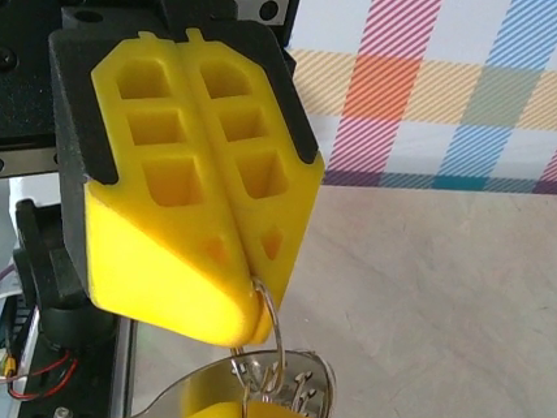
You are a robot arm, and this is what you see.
What is the depth value of the point at (242, 29)?
Answer: About 11.9 cm
Tell me the distance from the viewpoint to the point at (106, 255).
Answer: About 9.4 cm
How far into the scene is the point at (443, 125), counting from the camera?
Answer: About 75.4 cm
Does the point at (35, 383) fall at a range of less than 100 cm from the camera? Answer yes or no.
Answer: Yes
please estimate depth for the point at (315, 231)
Answer: About 62.8 cm
The point at (81, 319) — depth?
Answer: About 38.8 cm
